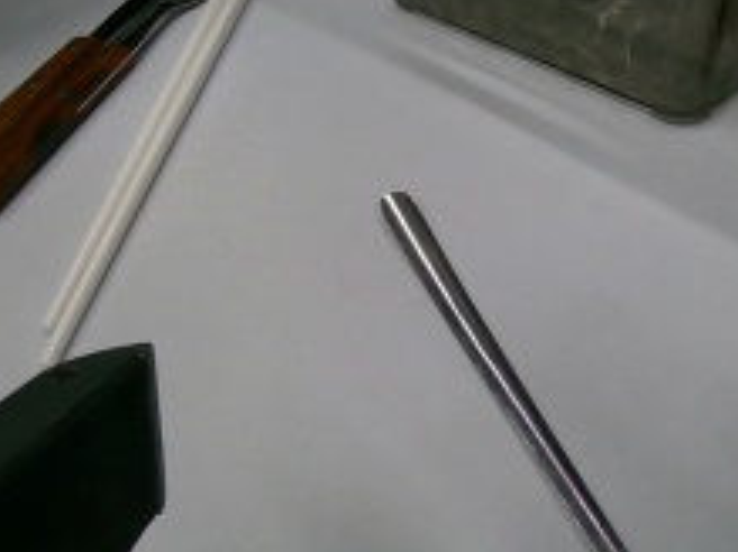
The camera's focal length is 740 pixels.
Looking at this photo, what's the depth of the surface at (294, 95)? Report lengths in mm.
Answer: 275
Of the two, the surface at (540, 146) and the steel spoon near (510, 388), which is closest to the camera?
Answer: steel spoon near (510, 388)
Find the distance between the surface at (557, 345) and the camera. Report lengths in mm.
Answer: 171
Looking at this photo, is the surface at (658, 190) farther from the camera than the surface at (385, 79)?
Answer: no
At what distance from the camera does the surface at (139, 146) appear? Report lengths in mm.
Answer: 272
